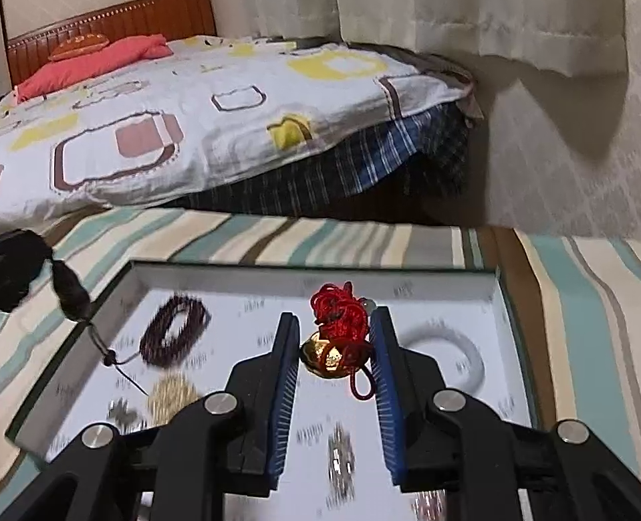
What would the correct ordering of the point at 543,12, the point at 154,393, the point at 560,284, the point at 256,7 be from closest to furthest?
the point at 154,393 < the point at 560,284 < the point at 543,12 < the point at 256,7

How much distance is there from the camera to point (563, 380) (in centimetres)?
24.1

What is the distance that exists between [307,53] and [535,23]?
709 mm

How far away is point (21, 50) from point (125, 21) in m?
0.720

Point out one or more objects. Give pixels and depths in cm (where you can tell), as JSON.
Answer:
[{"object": "dark red bead bracelet", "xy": [176, 330]}, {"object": "tray", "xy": [512, 335], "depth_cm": 25.4}, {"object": "red knotted cord", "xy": [333, 335]}, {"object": "gold chain", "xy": [170, 395]}]

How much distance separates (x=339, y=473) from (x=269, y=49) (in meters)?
1.428

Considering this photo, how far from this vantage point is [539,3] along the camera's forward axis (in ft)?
1.743

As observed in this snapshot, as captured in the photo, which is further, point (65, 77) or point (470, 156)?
point (65, 77)

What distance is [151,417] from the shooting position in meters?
0.256

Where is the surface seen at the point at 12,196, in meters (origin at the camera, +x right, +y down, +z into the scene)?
(-0.541, -0.098, 0.561)

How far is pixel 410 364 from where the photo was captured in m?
0.092

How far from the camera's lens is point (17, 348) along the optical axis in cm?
31.1

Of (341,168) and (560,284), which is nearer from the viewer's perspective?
(560,284)

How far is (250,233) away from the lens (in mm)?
456

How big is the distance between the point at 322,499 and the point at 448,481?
0.171 metres

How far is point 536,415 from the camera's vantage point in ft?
0.647

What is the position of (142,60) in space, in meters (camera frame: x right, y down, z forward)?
(-0.947, -1.023, 1.811)

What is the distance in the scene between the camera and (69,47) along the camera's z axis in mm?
1701
